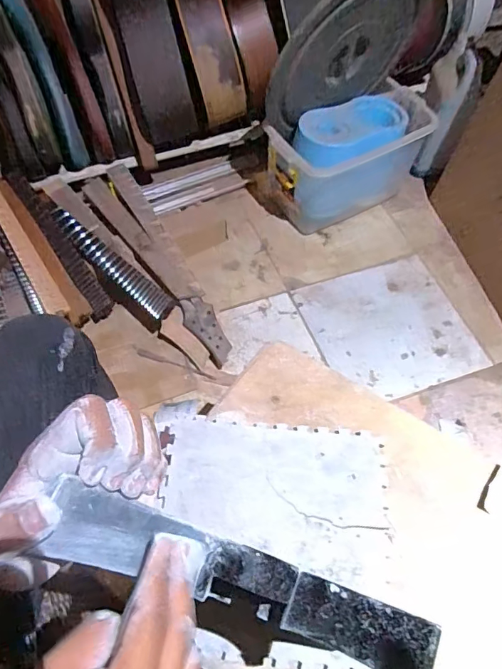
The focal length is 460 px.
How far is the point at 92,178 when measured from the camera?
1.39 metres

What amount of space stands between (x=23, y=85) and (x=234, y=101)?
60.6 cm

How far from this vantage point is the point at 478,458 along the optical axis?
65.8cm

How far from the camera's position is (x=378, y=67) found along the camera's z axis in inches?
54.19

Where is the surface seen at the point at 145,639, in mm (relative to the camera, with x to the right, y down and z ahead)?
(-57, 164, 217)

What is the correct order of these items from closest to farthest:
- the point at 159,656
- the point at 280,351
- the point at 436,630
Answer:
the point at 159,656, the point at 436,630, the point at 280,351

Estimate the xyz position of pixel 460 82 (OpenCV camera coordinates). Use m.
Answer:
(0.522, -0.612, 1.354)

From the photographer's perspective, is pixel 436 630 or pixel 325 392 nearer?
pixel 436 630

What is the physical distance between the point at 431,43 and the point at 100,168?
104.4 cm

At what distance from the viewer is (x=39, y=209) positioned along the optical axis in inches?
50.53

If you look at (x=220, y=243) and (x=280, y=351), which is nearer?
(x=280, y=351)

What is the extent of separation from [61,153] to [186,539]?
5.024ft

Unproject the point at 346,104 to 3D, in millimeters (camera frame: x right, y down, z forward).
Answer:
(245, -591, 1398)

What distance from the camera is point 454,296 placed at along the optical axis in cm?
132.2

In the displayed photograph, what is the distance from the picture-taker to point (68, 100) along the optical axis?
1.43 metres

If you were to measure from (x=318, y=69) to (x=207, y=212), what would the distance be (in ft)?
1.44

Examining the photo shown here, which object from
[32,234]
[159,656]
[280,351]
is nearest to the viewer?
[159,656]

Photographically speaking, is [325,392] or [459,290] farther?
[459,290]

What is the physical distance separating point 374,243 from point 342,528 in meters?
0.99

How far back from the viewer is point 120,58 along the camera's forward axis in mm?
1399

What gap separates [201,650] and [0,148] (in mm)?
1628

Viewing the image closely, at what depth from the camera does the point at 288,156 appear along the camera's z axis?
1301mm

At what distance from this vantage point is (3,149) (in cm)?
156.2
